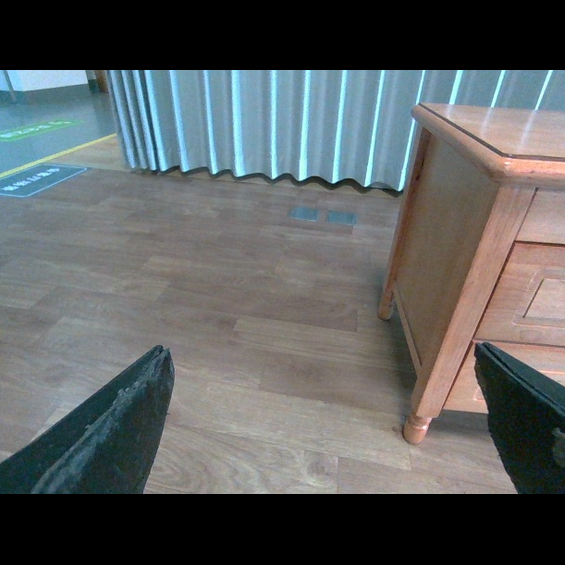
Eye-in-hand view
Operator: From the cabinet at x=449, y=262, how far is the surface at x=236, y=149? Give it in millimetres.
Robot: 1598 mm.
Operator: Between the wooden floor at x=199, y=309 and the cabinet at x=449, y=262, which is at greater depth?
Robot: The wooden floor.
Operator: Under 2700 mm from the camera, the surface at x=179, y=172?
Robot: Yes.
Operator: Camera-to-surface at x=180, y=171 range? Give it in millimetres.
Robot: 2037 mm.
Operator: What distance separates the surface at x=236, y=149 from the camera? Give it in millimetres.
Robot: 1913 mm.
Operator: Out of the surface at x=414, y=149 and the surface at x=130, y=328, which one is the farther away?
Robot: The surface at x=130, y=328.
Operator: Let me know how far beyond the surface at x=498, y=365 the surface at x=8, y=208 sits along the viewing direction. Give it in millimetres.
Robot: 1497 mm.
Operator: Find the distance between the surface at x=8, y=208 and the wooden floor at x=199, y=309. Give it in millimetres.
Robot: 1182 mm.
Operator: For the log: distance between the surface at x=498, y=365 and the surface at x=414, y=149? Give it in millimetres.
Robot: 753 mm.
